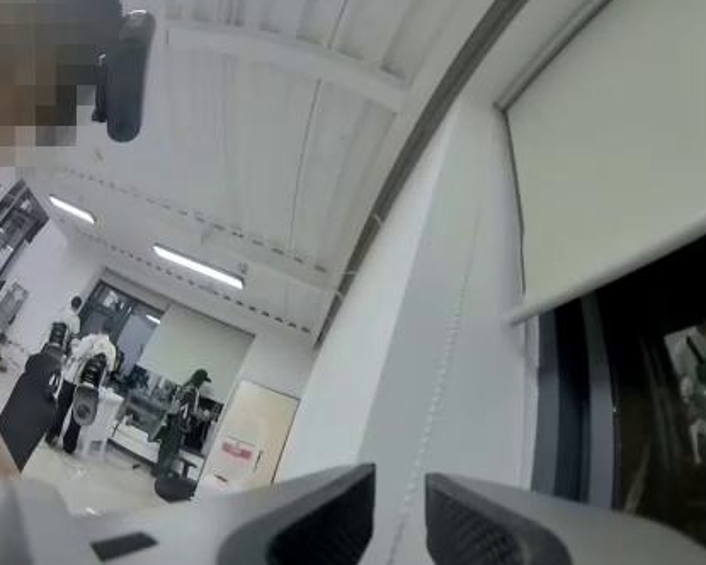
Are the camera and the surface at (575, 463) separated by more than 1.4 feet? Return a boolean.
False
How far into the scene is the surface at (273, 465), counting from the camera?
Around 9.2 feet
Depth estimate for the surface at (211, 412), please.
Around 11.0 feet
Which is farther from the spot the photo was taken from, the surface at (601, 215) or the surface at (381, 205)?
The surface at (381, 205)
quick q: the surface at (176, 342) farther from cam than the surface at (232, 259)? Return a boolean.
True
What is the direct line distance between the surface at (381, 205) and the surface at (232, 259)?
Around 6.8 feet
